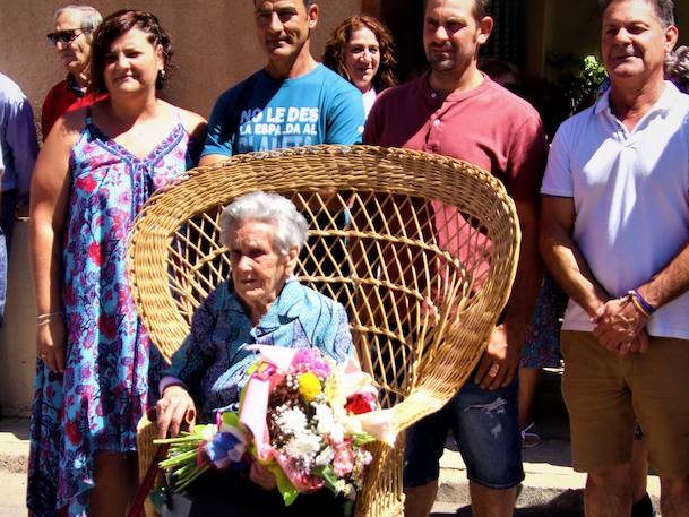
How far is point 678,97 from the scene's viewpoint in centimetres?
425

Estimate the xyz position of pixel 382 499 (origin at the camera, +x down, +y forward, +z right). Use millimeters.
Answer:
(711, 4054, 113)

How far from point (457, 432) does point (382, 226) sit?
726 millimetres

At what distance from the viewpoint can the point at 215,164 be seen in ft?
14.9

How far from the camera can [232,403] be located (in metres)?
3.95

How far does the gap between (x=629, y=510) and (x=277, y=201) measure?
160 centimetres

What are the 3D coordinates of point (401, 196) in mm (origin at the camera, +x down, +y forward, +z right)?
(-202, 4508, 184)

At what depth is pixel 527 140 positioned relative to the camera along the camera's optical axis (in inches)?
174

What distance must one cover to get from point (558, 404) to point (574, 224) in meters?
3.26

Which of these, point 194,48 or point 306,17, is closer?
point 306,17

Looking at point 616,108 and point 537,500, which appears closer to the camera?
point 616,108

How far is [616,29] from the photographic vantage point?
165 inches

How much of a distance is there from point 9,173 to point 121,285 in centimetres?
178

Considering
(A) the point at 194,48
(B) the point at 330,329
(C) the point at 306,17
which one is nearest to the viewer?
(B) the point at 330,329

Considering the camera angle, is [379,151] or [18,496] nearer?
[379,151]

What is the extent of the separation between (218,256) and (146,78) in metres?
0.66

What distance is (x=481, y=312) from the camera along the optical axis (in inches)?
161

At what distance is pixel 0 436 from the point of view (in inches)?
278

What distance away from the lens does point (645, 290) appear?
413cm

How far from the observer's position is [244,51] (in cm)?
700

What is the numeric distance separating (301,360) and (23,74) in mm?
4157

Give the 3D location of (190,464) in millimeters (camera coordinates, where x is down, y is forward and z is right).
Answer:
(570, 3800, -426)

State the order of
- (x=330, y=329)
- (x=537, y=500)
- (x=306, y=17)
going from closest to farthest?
(x=330, y=329) < (x=306, y=17) < (x=537, y=500)
